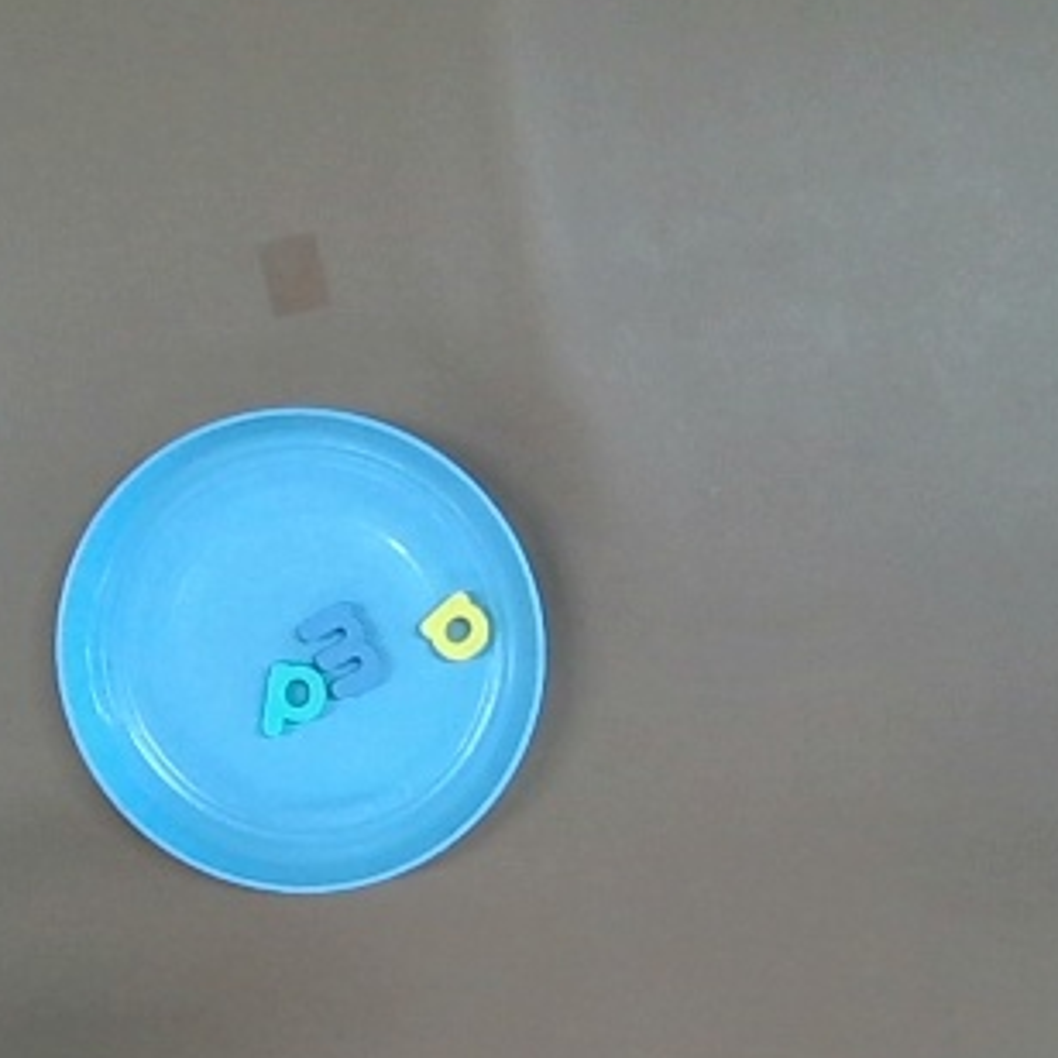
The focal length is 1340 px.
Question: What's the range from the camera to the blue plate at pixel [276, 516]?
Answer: About 0.551 metres from the camera.

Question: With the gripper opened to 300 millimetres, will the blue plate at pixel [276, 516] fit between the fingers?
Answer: Yes.

